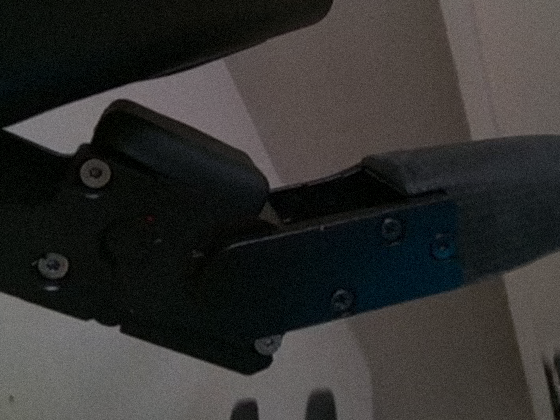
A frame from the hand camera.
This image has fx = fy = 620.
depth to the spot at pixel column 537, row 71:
0.59 m
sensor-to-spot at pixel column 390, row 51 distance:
0.57 m
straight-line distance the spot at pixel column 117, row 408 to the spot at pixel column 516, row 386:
0.65 m
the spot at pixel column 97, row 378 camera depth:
0.35 m
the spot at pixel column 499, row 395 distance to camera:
0.87 m
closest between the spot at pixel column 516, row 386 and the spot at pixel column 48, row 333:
the spot at pixel column 48, row 333
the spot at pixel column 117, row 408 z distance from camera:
0.36 m
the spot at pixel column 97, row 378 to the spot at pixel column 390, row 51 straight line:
0.39 m
